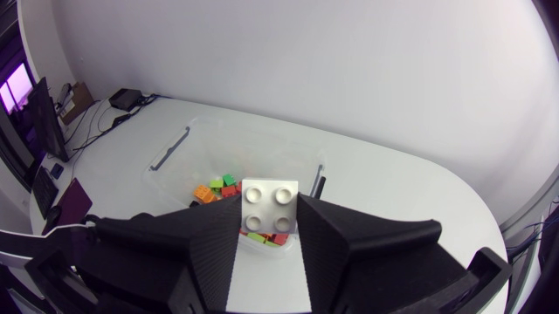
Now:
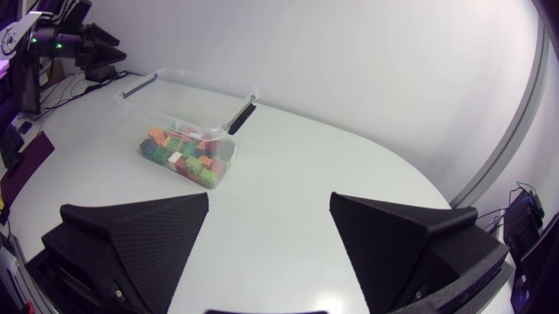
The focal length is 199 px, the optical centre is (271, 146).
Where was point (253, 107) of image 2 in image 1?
[324, 179]
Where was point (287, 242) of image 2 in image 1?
hidden
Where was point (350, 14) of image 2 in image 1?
[415, 20]
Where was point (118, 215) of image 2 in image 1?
on the gripper
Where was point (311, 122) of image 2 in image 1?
[372, 147]
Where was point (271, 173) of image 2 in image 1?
hidden
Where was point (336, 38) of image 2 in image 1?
[400, 51]
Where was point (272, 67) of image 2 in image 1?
[325, 87]
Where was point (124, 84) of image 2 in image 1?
[153, 113]
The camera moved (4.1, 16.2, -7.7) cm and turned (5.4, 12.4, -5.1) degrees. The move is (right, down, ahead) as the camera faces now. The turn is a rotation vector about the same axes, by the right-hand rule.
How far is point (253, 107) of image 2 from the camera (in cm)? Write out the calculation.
Match in image 1: (324, 179)
Lens distortion: small
Corrected for the turn = (324, 179) rotated by (-5.4, -12.4, 5.1) degrees = (276, 200)
Shift in y = 200 − 107 = 93 px
Pixels from centre = 200 − 146 = 54 px
Depth = (focal length × move down − pixels from centre × move ahead) ÷ shift = (199 × 16.2 − 54 × (-7.7)) ÷ 93 = (3223.8 − (-415.8)) ÷ 93 = 3639.6 ÷ 93 = 39.1 cm
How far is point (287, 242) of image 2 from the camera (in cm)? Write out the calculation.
Match in image 1: hidden, so can't triangulate
Estimated depth ≈ 34.3 cm
